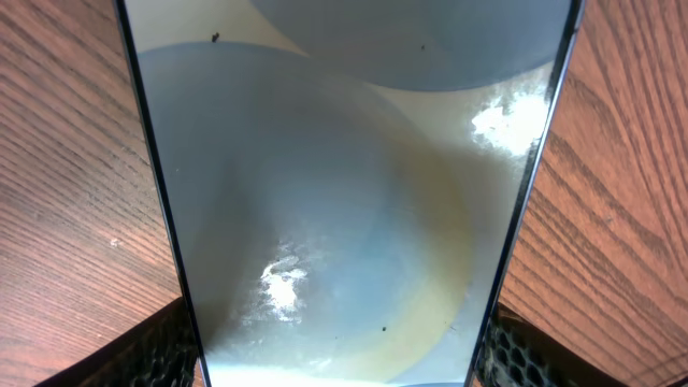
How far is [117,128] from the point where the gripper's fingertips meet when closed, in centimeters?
10.1

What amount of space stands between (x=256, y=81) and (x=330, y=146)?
0.057 feet

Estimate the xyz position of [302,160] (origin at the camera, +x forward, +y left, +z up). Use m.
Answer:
(0.067, 0.008, 0.006)

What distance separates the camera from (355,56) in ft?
0.193

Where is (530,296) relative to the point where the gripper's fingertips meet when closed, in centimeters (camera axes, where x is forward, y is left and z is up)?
(10.1, -10.6, -2.4)

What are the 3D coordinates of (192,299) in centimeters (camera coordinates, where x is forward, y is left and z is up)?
(8.2, 3.6, -2.5)

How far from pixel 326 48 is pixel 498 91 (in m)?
0.031

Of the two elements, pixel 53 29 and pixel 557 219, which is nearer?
pixel 53 29

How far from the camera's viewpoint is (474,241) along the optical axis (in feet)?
0.244

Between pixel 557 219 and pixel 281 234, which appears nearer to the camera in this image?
pixel 281 234

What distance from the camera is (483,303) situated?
0.081 metres

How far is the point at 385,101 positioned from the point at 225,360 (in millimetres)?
75

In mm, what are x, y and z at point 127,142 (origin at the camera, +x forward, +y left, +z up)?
(126, 79, 19)

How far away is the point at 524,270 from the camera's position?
183mm

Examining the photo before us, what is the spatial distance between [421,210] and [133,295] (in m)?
0.160

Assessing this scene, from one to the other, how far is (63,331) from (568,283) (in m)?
0.271

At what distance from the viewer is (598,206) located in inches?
6.41

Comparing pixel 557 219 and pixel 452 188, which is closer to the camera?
pixel 452 188

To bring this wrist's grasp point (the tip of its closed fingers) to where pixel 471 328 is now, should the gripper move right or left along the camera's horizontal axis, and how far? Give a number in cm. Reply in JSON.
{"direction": "right", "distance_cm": 3.2}

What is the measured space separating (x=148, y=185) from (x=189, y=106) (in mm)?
89

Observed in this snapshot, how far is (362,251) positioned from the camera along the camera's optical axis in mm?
75

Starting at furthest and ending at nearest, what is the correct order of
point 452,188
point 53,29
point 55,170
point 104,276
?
point 104,276 → point 55,170 → point 53,29 → point 452,188

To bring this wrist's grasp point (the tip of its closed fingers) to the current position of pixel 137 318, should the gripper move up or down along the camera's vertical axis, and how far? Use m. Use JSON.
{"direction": "down", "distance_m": 0.030}

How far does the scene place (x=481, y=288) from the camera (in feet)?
0.260

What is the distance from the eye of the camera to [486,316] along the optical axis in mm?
83

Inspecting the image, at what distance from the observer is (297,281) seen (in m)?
0.078

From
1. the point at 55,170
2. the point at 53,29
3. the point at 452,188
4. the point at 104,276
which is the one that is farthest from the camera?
the point at 104,276
